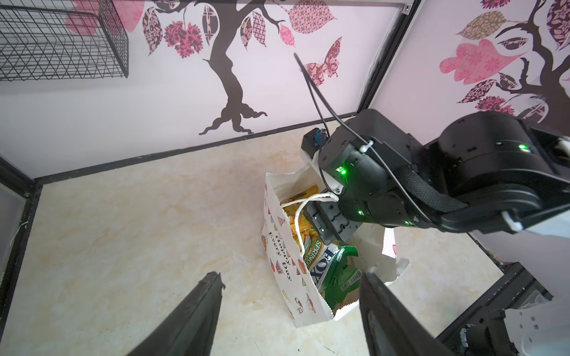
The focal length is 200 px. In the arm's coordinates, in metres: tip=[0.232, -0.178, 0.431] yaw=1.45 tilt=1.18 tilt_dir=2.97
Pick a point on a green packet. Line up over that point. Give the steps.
Green packet: at (341, 279)
Going straight down, the gripper lands at: (261, 337)
Gap right in the picture ≈ 0.133 m
Gap up in the picture ≈ 0.067 m
Picture right, in the arm's axes = (cos(yaw), sin(yaw)) = (cos(1.45), sin(1.45)) = (0.121, 0.993)
Picture up, in the arm's axes = (-sin(yaw), cos(yaw)) = (-0.993, 0.121)
Move = gap right × picture right + gap up × picture up = 0.133 × (0.121, 0.993) + 0.067 × (-0.993, 0.121) = (-0.050, 0.140) m
Goal = tip + move = (0.232, -0.178) + (-0.050, 0.140) = (0.182, -0.038) m
Distance to move = √((-0.050)² + 0.140²) = 0.149 m
Lined up already (within 0.02 m)? 0.149 ≥ 0.02, so no
